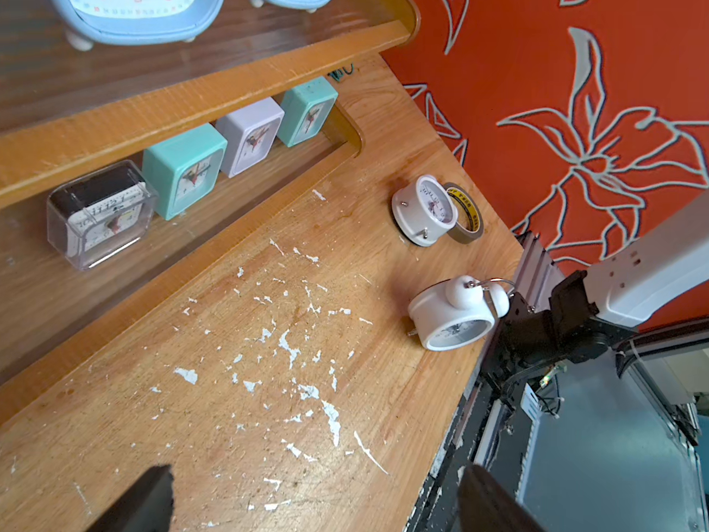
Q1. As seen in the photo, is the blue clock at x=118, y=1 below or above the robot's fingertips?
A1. above

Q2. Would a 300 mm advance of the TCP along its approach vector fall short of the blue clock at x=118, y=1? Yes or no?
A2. no

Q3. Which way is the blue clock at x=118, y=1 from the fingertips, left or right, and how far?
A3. left 87 mm

